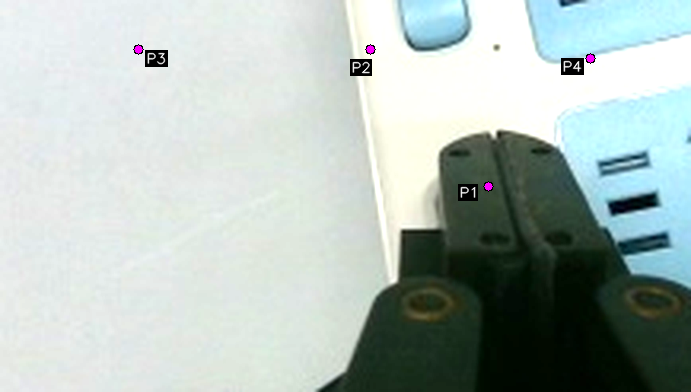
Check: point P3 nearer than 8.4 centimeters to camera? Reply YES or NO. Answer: NO.
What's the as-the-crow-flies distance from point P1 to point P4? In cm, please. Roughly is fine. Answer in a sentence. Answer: My estimate is 4 centimeters.
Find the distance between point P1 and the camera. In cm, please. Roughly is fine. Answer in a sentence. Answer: The depth is 8 centimeters.
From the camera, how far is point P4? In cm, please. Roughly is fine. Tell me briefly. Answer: Close to 11 centimeters.
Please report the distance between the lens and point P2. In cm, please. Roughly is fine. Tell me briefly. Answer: About 12 centimeters.
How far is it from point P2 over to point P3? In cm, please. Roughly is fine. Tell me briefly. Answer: Roughly 7 centimeters.
